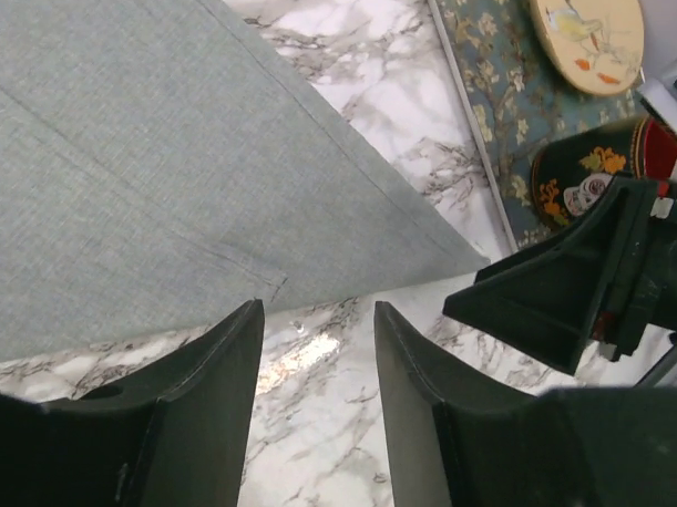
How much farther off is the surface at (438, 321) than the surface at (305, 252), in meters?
0.057 m

